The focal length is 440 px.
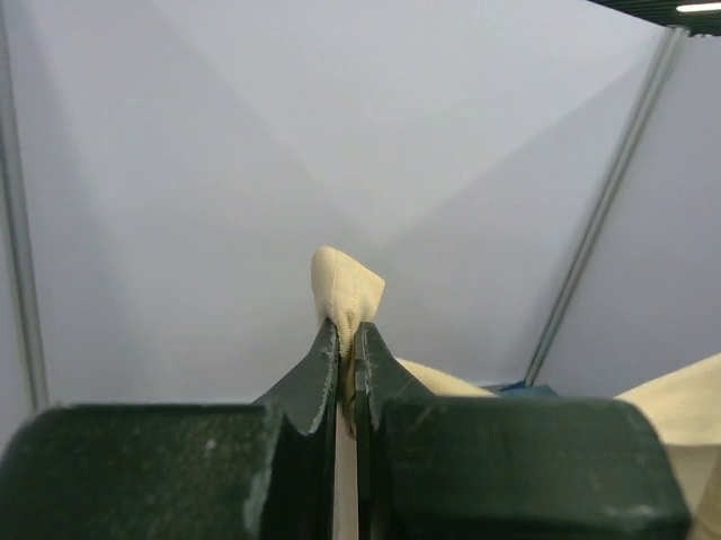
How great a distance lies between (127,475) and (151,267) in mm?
860

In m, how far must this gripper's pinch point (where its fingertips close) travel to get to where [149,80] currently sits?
0.70

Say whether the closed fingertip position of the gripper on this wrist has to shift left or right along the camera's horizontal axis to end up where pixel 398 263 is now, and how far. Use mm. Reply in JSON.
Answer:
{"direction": "right", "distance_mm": 84}

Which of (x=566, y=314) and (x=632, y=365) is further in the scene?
(x=566, y=314)

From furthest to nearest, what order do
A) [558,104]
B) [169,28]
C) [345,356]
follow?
[558,104] → [169,28] → [345,356]

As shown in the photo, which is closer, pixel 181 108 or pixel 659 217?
pixel 181 108

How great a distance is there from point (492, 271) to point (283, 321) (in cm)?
51.7

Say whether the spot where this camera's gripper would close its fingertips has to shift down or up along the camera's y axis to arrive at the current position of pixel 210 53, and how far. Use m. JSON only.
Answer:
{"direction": "up", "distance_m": 0.362}

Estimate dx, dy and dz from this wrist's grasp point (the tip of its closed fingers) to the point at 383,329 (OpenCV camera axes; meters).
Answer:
(0.055, 0.115, 0.893)

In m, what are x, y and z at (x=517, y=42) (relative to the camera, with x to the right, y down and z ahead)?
(0.299, -0.442, 0.840)

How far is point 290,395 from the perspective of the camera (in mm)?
83

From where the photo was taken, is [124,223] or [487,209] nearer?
[124,223]

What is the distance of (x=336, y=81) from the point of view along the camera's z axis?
76.7cm

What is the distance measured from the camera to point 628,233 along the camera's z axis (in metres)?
1.03

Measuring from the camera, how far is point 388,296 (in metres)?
1.01

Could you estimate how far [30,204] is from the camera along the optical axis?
70.1 cm

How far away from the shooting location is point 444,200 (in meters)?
0.95

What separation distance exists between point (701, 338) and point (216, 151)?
1002mm

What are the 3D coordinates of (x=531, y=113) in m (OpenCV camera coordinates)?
(0.355, -0.334, 0.921)

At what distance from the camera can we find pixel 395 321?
3.429ft

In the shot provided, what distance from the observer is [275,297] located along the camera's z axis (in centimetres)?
91.6

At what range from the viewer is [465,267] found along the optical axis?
3.427 ft

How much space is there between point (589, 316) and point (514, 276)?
22.8cm

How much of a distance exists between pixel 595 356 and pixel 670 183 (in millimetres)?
440

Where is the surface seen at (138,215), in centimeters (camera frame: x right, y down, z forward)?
(-38.7, -9.9, 76.1)

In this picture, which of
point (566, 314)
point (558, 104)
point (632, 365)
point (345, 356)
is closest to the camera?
point (345, 356)

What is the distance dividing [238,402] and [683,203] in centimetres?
105.4
